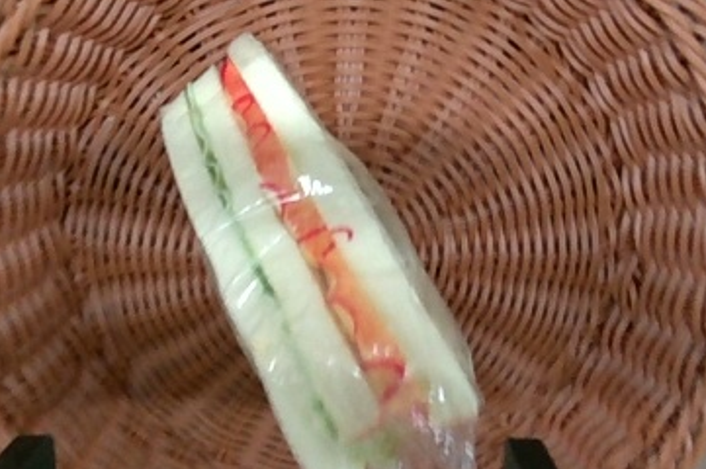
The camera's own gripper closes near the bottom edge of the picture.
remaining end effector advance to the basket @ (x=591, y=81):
13.2 centimeters
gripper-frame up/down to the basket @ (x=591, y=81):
up by 7.9 centimeters
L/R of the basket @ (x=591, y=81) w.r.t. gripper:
right
